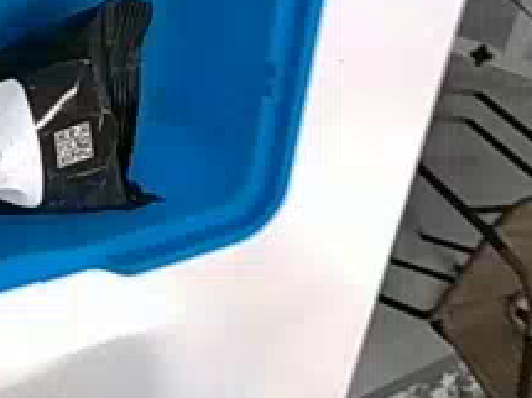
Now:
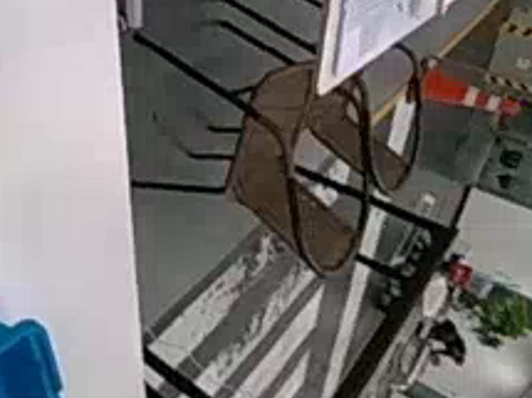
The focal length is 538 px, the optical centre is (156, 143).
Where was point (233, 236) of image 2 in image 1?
[412, 358]
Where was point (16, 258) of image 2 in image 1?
[215, 381]
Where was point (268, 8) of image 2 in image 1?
[531, 117]
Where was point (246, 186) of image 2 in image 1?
[457, 321]
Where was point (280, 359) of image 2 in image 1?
out of view
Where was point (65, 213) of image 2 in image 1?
[285, 342]
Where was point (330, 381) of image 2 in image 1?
out of view
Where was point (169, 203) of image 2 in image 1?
hidden
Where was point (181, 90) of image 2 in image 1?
hidden
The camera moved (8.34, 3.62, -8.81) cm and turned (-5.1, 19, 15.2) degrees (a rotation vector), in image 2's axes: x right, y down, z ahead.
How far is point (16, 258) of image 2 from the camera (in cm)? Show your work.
Match in image 1: (215, 381)
Lens distortion: small
Corrected for the turn = (215, 381) rotated by (5.1, -19, -15.2) degrees = (91, 327)
Shift in x = 91 - 16 = 75 px
Pixels from centre = 91 - 156 = -65 px
Depth = (focal length * move right - pixels from centre * move ahead) / shift = (538 * 8.34 - (-65) * (-8.81)) / 75 = (4486.92 - 572.65) / 75 = 3914.27 / 75 = 52.2 cm
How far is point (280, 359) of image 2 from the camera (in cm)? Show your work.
Match in image 1: out of view, so can't triangulate
Estimated depth ≈ 445.0 cm
